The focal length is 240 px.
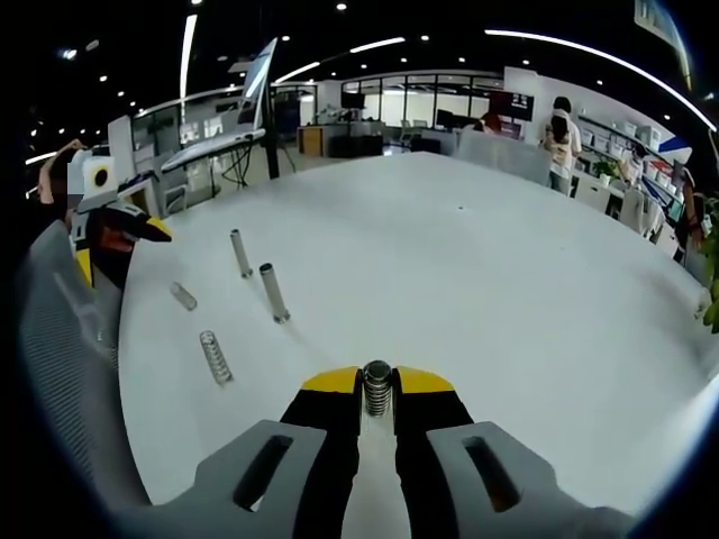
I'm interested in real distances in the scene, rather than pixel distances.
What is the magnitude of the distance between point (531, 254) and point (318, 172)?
604mm

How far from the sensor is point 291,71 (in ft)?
13.221

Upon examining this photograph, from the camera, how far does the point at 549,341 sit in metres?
0.175

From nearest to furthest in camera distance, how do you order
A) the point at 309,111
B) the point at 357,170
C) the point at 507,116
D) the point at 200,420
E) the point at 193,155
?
the point at 200,420 < the point at 193,155 < the point at 357,170 < the point at 507,116 < the point at 309,111

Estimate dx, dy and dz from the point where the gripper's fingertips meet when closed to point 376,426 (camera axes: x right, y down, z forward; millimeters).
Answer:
(1, 44, 4)

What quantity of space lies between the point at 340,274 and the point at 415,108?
5.854m

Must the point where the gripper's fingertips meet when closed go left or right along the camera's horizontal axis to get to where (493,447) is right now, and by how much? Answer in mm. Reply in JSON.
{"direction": "right", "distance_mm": 29}

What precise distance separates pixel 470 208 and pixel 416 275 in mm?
271

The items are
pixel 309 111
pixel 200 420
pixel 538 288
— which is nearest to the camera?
pixel 200 420

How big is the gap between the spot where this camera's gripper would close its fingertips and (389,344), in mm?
63

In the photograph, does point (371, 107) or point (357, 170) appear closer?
point (357, 170)

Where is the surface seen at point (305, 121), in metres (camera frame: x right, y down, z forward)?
(-1.529, -3.379, 4.802)

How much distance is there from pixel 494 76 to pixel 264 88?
536.0 cm

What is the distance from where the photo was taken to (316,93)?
4606 millimetres

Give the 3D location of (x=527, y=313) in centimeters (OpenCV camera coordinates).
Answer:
(16.7, 5.3, 20.8)

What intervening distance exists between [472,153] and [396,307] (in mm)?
1031

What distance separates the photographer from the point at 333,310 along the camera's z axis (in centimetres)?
21.8

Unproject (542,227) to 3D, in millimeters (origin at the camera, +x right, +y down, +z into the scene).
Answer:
(357, -76, 396)

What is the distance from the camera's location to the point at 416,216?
402mm

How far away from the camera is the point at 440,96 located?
426.3 cm

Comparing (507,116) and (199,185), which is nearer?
(199,185)

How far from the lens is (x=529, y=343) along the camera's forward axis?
177 mm

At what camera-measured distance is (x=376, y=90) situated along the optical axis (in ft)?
15.364

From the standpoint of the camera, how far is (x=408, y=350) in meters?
0.181

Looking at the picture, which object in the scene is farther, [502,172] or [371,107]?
[371,107]

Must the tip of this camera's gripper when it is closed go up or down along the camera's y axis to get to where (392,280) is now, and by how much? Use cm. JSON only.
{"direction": "up", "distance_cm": 4.4}

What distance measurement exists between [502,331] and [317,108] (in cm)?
611.9
